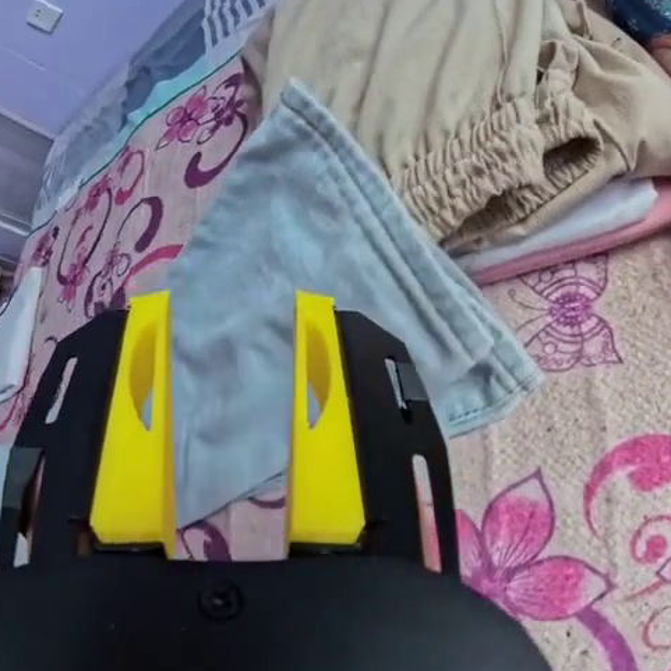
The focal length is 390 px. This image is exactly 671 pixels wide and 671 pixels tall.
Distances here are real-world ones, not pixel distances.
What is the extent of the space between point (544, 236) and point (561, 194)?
3.2 centimetres

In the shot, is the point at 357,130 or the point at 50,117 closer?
the point at 357,130

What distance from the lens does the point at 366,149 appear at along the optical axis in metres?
0.24

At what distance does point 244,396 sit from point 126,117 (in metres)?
0.89

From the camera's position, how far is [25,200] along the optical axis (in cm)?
155.9

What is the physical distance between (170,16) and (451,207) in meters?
1.18

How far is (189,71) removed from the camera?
66.7cm

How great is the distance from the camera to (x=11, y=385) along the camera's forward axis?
0.70 m

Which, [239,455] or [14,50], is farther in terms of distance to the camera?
[14,50]

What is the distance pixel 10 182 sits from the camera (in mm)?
1414

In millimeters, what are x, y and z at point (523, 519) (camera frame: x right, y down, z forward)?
(128, 118, 234)

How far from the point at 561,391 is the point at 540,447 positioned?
0.124ft

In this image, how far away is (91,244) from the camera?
69.3cm

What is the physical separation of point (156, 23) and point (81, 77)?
0.38 m

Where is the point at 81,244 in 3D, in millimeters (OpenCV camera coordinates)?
(-562, -201, 731)

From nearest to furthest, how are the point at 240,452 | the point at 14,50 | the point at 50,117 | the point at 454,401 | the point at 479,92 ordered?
1. the point at 479,92
2. the point at 454,401
3. the point at 240,452
4. the point at 14,50
5. the point at 50,117

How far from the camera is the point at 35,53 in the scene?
0.86 m

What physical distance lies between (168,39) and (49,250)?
0.69 m

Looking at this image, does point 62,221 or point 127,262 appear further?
point 62,221

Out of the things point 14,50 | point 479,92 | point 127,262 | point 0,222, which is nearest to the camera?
point 479,92

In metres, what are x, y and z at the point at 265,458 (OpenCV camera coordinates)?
(-0.059, 0.110, 0.338)

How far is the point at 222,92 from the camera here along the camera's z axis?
0.56 metres

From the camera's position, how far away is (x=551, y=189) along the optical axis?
214mm
